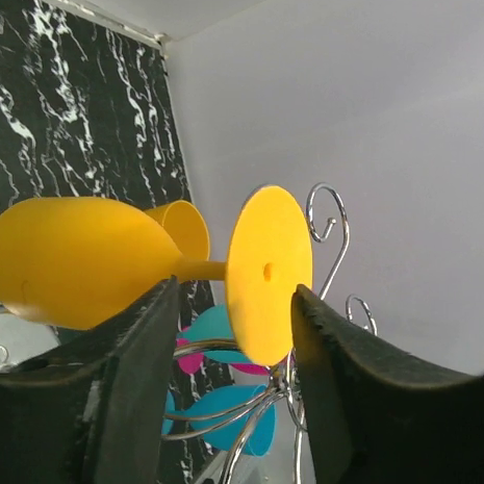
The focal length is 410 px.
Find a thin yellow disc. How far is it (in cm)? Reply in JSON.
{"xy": [270, 257], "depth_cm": 17.2}
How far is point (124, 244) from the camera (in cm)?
19.8
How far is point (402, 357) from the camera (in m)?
0.08
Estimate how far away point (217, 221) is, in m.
0.79
